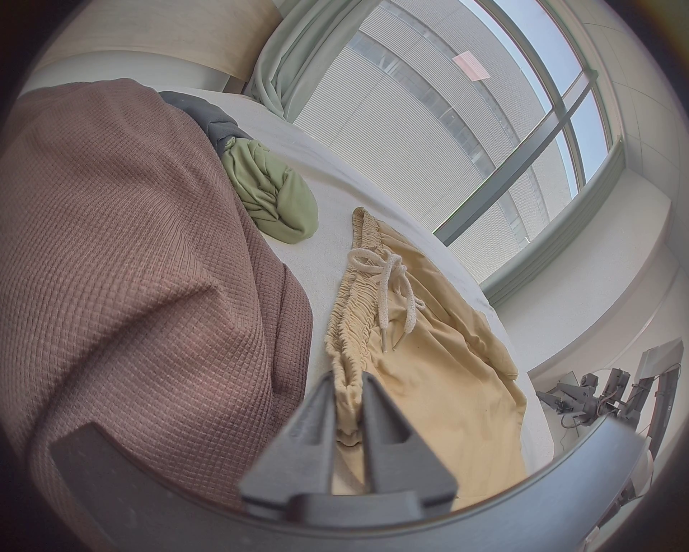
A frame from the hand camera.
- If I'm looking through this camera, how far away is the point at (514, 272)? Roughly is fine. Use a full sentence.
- Measured from the camera, the point at (514, 272) is 126 cm away.
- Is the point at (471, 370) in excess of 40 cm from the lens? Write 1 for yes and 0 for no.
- 0
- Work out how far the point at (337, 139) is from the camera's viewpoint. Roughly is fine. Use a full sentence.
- The point at (337, 139) is at a depth of 93 cm.
